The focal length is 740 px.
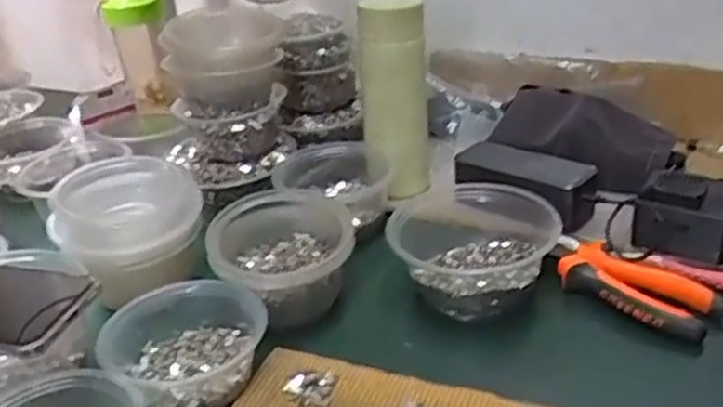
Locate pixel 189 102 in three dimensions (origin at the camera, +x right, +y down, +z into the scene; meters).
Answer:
(-0.166, -0.097, 0.711)

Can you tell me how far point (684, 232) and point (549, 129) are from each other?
20.7 cm

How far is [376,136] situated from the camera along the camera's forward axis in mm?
746

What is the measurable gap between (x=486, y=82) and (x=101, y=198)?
1.464ft

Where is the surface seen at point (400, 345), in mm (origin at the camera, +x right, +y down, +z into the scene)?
(30, 111, 583)

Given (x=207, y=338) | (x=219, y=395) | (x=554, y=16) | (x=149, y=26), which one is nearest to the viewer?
(x=219, y=395)

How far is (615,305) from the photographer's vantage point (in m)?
0.565

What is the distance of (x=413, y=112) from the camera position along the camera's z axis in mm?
752

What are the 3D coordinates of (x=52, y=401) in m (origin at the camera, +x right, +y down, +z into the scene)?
(-0.214, 0.137, 0.514)

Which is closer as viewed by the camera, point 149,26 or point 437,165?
point 437,165

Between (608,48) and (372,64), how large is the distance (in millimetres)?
467

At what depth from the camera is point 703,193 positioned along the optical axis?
0.598 meters

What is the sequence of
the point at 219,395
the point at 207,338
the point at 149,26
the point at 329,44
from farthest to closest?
1. the point at 149,26
2. the point at 329,44
3. the point at 207,338
4. the point at 219,395

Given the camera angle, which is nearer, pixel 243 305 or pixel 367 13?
pixel 243 305

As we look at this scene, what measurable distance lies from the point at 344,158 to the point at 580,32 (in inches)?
18.64

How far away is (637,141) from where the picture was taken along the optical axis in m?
0.697

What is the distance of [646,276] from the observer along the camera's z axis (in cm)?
58.9

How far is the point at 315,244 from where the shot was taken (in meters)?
0.630

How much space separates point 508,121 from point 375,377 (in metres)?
0.365

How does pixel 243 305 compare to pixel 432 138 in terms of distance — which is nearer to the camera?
pixel 243 305

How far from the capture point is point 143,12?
87.6cm

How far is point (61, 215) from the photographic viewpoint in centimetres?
58.4

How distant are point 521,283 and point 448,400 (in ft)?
0.409
